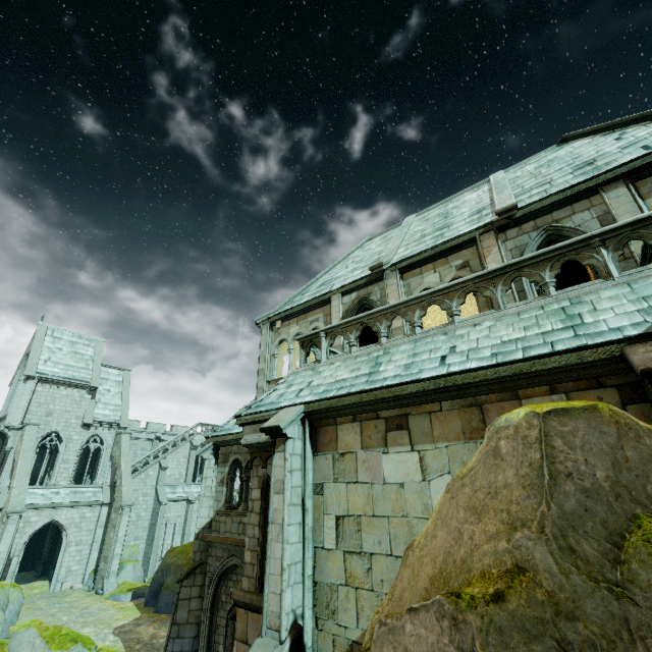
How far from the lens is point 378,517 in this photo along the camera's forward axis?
6.46m

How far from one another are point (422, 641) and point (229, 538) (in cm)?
1058

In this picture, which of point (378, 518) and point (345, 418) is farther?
point (345, 418)

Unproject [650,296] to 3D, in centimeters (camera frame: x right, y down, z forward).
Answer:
(524, -47, 527)

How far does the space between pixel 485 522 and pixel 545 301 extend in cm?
501

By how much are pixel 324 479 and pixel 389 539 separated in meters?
1.89

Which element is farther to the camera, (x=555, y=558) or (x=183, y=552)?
(x=183, y=552)

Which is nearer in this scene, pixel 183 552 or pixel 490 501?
pixel 490 501

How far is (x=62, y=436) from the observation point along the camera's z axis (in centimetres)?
2808

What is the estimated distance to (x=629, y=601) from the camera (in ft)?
7.73

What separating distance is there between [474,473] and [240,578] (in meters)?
11.1

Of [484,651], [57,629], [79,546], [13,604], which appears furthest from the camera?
[79,546]

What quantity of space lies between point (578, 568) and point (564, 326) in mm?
4272

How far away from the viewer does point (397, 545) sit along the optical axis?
6066 millimetres

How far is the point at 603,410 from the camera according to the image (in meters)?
3.30

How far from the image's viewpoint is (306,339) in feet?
35.2

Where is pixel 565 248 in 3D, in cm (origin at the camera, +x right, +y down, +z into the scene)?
(498, -162, 677)

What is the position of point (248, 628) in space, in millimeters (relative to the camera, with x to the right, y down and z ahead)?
(-1785, 6917, 7465)

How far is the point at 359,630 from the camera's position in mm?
6000

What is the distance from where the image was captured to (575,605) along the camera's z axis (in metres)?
2.46

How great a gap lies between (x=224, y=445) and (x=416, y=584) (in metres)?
11.0

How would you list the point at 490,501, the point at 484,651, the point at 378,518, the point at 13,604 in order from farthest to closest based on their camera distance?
the point at 13,604 > the point at 378,518 > the point at 490,501 > the point at 484,651

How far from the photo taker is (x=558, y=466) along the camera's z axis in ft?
9.93
